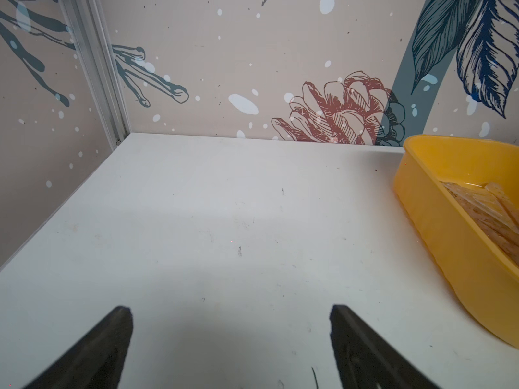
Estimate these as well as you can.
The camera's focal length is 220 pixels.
Along the gripper's pointing direction, the box at (462, 242) lies ahead of the fingertips by 3.5 inches.
The off-center distance of the box at (462, 242) from the gripper centerline is 8.0 inches to the right.
